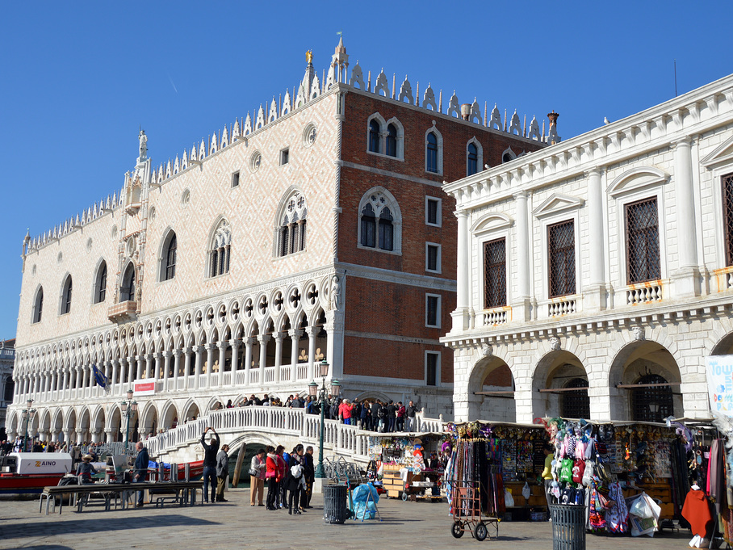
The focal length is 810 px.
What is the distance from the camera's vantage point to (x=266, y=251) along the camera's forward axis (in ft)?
105

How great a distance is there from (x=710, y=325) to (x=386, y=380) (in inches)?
513

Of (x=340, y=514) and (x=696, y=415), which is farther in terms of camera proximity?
(x=696, y=415)

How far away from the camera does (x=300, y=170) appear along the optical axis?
101 feet

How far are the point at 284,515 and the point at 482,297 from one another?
1051cm

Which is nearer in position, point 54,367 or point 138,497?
point 138,497

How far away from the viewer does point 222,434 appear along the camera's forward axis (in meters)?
27.0

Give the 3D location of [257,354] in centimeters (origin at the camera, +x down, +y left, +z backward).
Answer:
(338, 468, -3475)

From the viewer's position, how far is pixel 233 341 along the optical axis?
3322cm

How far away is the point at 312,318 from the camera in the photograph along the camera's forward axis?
28.8 m

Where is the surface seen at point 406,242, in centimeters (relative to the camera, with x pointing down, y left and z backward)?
(-120, -148, -3005)

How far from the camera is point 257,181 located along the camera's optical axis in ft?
110

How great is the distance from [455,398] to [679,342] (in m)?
7.27

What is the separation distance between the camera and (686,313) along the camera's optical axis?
1779cm

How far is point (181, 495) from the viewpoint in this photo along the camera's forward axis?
58.4 ft

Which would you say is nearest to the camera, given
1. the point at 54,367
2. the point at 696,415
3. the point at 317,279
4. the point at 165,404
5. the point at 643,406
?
the point at 696,415

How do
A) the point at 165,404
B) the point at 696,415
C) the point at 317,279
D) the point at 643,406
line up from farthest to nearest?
the point at 165,404, the point at 317,279, the point at 643,406, the point at 696,415

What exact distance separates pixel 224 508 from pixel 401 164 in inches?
677

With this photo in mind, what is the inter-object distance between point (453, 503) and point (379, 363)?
1569 centimetres

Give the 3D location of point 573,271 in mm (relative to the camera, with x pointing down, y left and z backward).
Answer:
(-84, -5346, -20963)

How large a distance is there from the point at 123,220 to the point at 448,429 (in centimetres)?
3544

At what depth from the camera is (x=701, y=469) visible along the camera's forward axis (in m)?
12.9

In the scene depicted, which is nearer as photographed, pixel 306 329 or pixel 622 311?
pixel 622 311
